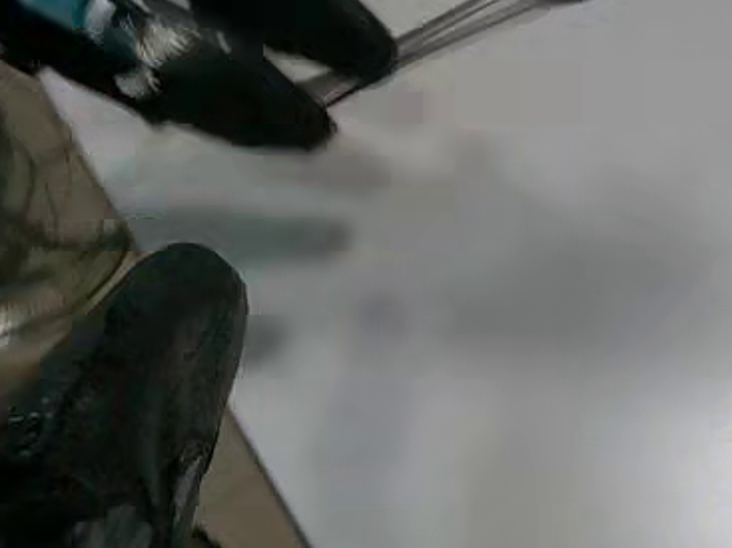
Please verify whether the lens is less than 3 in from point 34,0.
no
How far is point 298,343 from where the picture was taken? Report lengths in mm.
around 205 mm
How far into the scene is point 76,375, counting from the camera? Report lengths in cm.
around 7 cm
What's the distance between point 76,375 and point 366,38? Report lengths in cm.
around 16 cm
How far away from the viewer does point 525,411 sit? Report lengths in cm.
around 18 cm
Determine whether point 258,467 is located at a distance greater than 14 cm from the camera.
yes
